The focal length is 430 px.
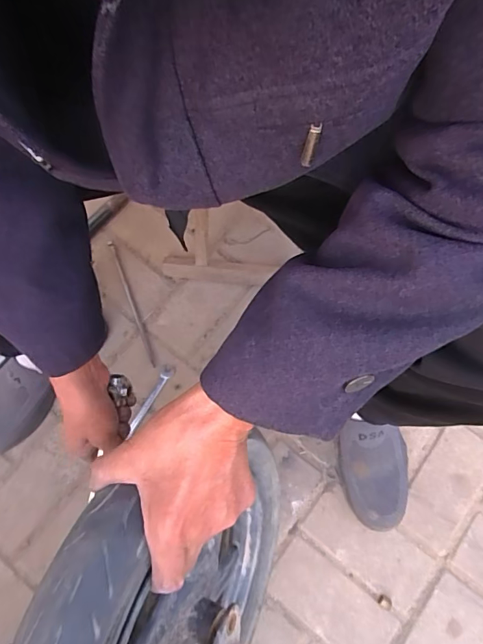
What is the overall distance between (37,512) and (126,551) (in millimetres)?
502

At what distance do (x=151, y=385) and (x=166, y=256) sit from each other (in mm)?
245

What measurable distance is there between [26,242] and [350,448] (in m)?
0.520

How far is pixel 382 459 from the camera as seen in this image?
0.650 metres

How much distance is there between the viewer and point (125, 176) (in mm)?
213

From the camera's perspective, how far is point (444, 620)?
2.075 feet

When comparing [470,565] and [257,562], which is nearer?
[257,562]

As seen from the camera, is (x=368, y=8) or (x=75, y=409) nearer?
(x=368, y=8)

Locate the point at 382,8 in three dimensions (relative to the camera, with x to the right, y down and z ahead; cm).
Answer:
(5.0, -11.0, 15.2)

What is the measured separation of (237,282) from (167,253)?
14.8 centimetres

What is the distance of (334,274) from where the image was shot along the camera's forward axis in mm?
249

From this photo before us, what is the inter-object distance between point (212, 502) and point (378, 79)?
10.15 inches

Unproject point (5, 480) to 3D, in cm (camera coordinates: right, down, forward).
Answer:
(-38.6, 25.9, 70.5)

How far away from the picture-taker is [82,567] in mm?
271

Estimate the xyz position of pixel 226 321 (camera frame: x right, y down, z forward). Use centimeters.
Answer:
(-2.8, -0.1, 79.7)

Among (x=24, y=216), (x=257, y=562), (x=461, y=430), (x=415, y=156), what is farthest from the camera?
(x=461, y=430)

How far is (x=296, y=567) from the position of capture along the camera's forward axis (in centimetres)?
65.9

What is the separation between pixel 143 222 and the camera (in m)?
0.854

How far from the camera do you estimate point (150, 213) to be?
85.4cm

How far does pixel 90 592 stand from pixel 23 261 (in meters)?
0.258

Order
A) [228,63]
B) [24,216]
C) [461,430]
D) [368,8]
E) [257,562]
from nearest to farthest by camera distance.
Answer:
[368,8]
[228,63]
[24,216]
[257,562]
[461,430]

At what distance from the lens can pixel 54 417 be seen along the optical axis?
72.6 centimetres
